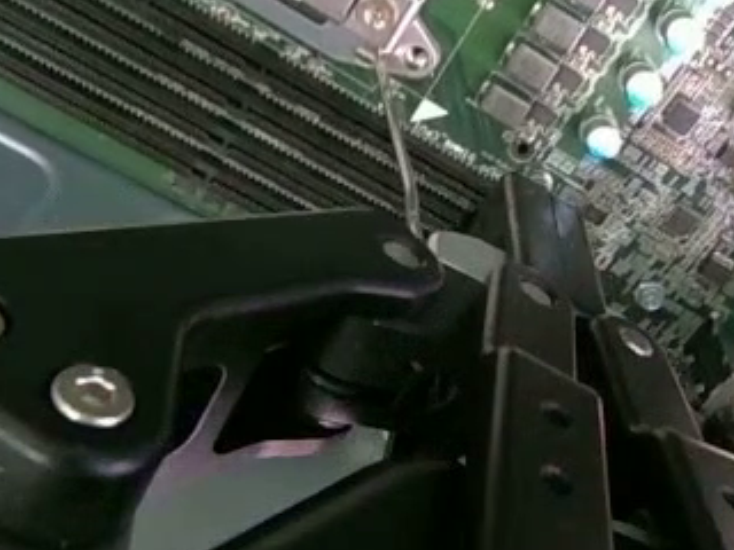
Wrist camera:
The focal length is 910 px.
What distance is the thin socket lever @ (400,134) from the camera at?
=> Approximately 21.2 centimeters.
What distance is the surface at (315,83) from the camera at?
=> Approximately 20.9 centimeters.
What distance is the surface at (654,246) from the camera at?
=> Approximately 22.1 centimeters.
What distance is the surface at (510,321) from the camera at?
=> Approximately 11.0 centimeters.
What distance is the surface at (74,278) from the camera at?
=> Approximately 8.8 centimeters.
What distance is the surface at (10,365) from the camera at?
=> Approximately 7.6 centimeters.
